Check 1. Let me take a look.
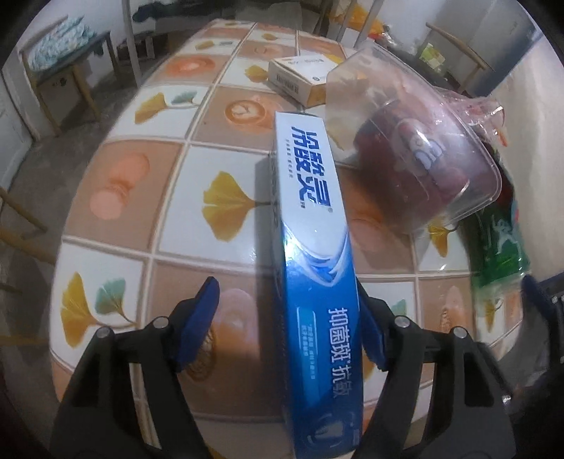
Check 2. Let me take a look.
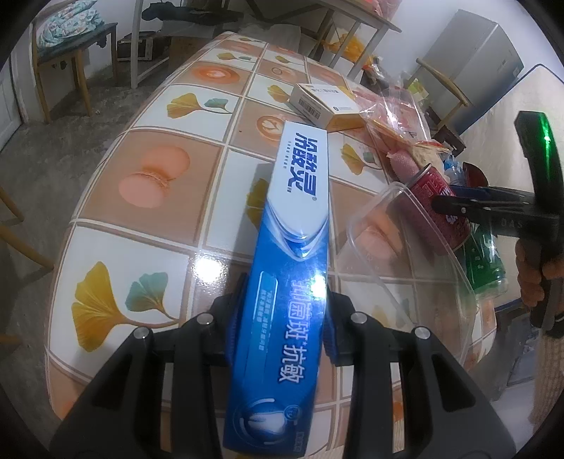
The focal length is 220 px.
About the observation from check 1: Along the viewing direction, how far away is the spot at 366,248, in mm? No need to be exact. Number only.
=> 153
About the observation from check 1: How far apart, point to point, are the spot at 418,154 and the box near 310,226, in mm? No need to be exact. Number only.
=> 93
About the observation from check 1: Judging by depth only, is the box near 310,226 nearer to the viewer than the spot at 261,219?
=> yes
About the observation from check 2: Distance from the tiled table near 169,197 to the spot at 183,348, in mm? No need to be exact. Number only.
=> 103
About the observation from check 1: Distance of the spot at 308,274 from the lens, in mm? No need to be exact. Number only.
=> 89
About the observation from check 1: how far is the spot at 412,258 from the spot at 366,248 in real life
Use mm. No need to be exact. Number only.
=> 48
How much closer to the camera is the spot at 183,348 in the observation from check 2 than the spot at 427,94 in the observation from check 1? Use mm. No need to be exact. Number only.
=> 43
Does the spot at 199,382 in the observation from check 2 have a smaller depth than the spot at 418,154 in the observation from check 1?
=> yes
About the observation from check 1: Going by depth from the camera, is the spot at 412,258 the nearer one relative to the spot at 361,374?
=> no
